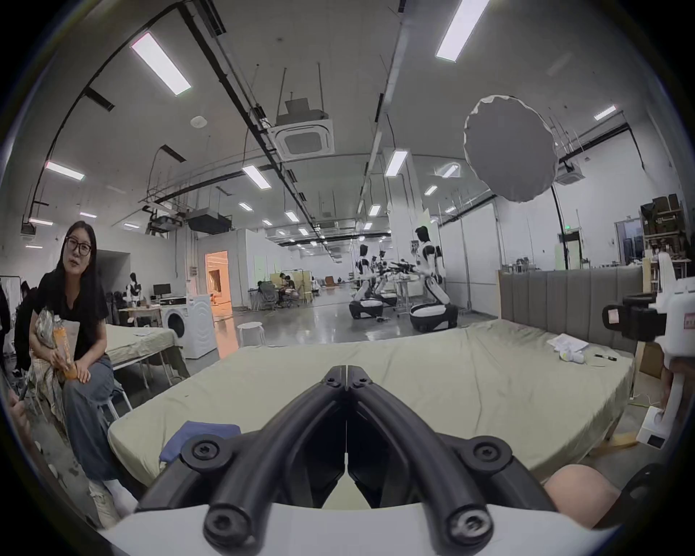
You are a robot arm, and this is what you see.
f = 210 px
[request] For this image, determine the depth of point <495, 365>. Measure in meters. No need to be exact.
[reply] approx. 0.66 m
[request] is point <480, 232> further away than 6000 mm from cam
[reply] no
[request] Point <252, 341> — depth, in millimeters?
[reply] approx. 2188 mm
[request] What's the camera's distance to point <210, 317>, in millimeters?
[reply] approx. 2598 mm
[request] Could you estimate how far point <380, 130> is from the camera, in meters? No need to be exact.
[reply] approx. 4.03 m
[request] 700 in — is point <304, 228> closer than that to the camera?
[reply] yes
